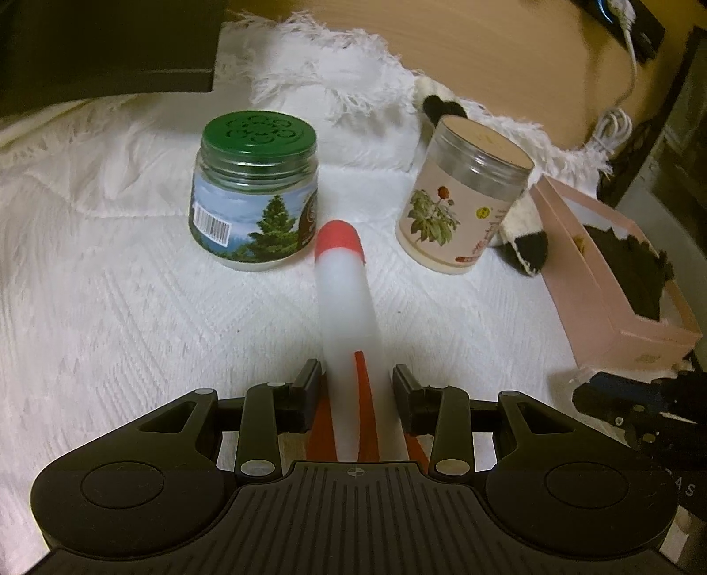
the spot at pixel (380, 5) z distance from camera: 24.9 cm
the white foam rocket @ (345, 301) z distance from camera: 16.4 cm
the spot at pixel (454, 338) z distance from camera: 20.6 cm
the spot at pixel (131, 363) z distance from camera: 14.1 cm
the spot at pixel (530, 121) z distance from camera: 36.7 cm
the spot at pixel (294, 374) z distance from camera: 16.4 cm
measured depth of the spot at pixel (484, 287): 24.8 cm
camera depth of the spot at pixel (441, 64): 30.8 cm
